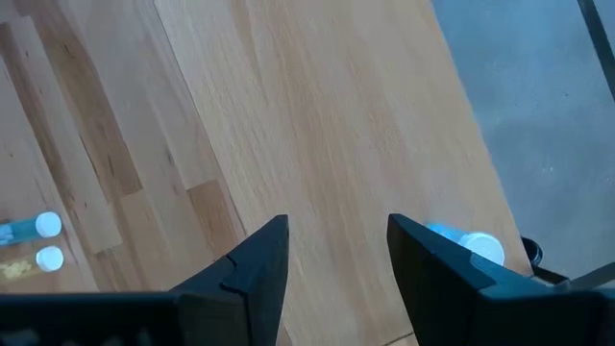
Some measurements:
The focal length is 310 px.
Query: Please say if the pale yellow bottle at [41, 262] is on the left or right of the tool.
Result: left
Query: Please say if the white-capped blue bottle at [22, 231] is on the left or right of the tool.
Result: left
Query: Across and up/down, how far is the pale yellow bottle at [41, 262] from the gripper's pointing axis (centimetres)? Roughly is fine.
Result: left by 30 and down by 15
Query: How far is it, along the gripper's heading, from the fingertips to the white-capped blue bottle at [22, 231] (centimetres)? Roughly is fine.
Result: 19
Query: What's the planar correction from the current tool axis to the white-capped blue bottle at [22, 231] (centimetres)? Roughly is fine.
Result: left by 32 and down by 12
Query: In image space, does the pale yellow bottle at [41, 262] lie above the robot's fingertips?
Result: no
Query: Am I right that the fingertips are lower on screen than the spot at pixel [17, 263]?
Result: no
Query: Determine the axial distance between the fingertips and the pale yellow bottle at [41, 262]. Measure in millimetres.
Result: 174
